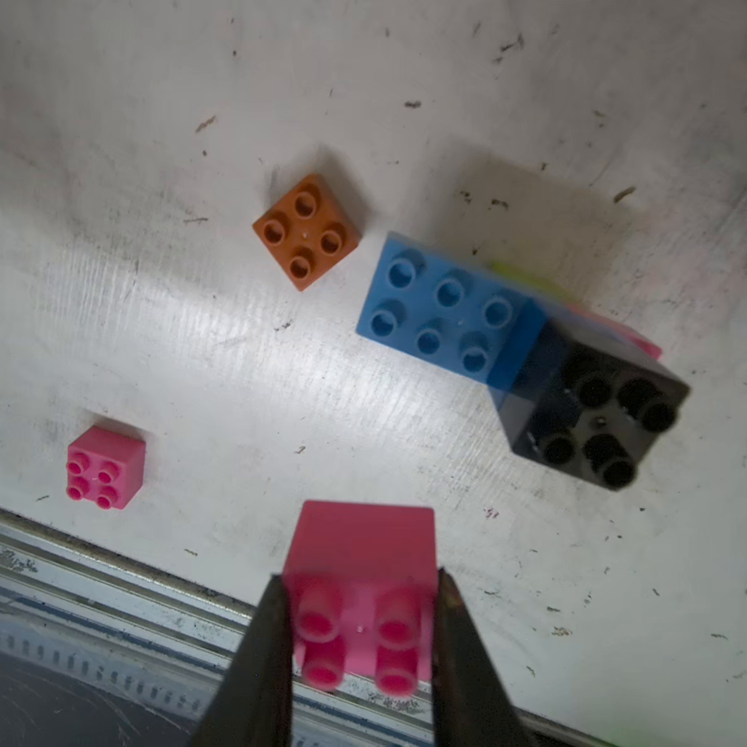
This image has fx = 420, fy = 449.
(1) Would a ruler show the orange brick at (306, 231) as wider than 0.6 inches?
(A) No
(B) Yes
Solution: (B)
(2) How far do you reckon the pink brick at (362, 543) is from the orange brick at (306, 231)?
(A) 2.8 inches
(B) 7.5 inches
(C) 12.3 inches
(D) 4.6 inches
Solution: (D)
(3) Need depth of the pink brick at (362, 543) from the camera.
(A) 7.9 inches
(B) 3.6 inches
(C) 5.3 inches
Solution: (B)
